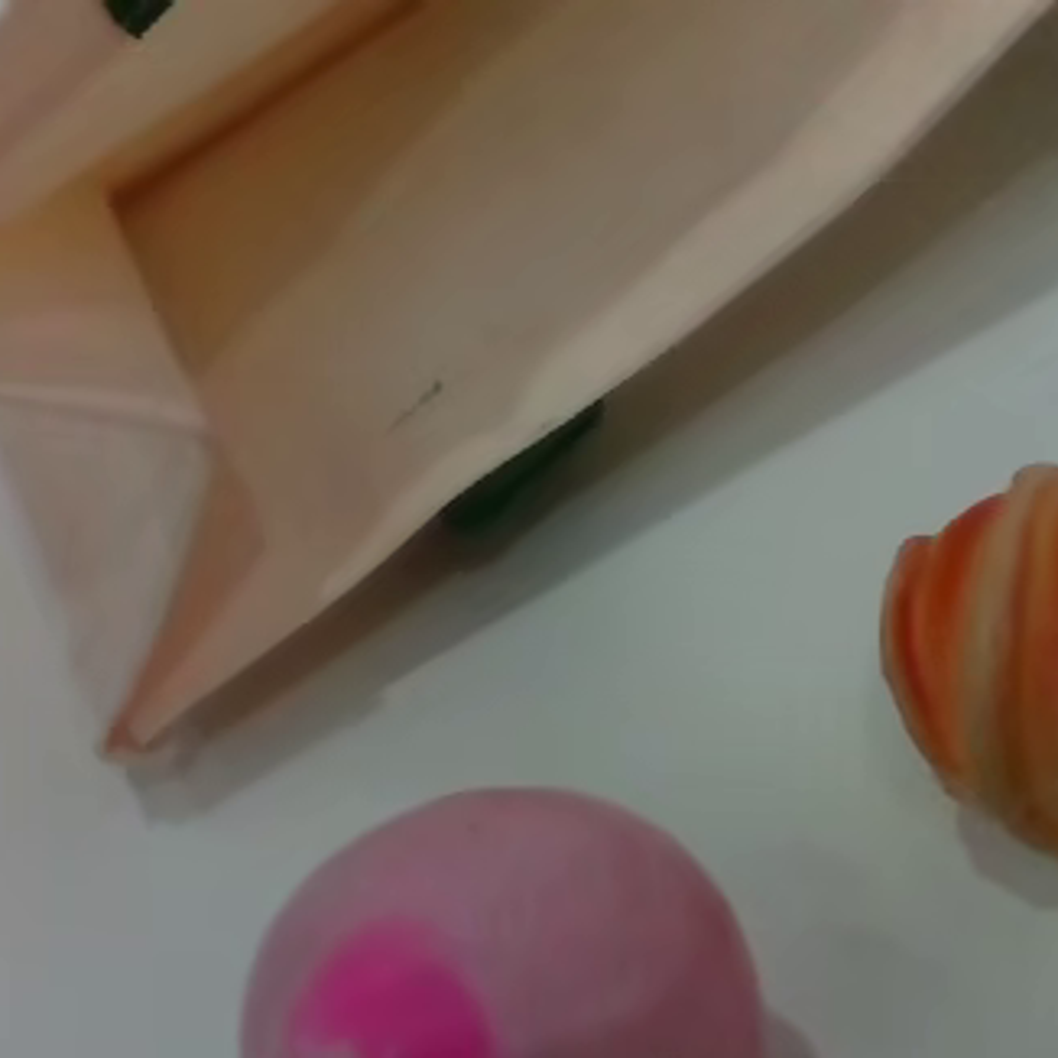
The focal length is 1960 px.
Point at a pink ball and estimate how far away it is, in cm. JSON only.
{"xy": [511, 1020], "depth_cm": 21.8}
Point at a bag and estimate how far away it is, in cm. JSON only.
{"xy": [258, 274], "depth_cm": 43.0}
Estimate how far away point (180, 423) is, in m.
0.40
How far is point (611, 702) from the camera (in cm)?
32.1
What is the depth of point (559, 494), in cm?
36.5
